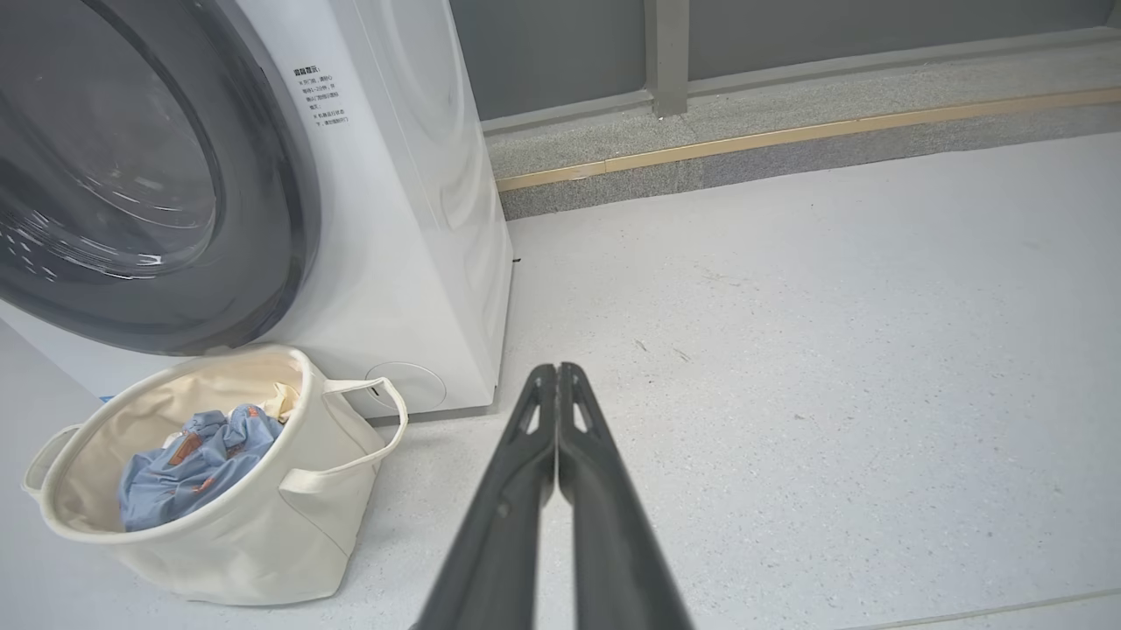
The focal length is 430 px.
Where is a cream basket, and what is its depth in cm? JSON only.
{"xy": [244, 542], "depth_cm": 39.5}
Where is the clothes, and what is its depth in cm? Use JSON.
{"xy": [187, 468], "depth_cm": 42.8}
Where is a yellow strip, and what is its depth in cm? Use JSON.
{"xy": [789, 135], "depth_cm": 101.9}
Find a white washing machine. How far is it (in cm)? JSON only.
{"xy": [412, 262], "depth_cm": 47.7}
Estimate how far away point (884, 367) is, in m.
0.61
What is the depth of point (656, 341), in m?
0.73
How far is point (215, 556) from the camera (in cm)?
39.0
